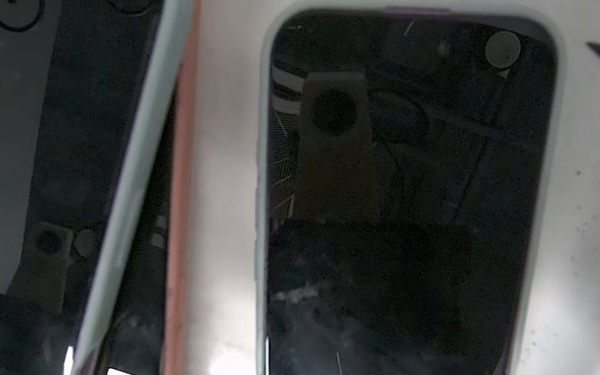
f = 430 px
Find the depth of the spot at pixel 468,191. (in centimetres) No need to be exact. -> 12 cm
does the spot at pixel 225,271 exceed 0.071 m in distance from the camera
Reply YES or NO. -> YES
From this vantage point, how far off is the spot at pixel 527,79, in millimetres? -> 117 mm
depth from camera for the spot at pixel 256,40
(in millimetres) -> 120 mm
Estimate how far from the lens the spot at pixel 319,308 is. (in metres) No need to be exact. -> 0.13 m
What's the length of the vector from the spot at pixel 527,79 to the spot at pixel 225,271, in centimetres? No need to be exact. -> 10 cm
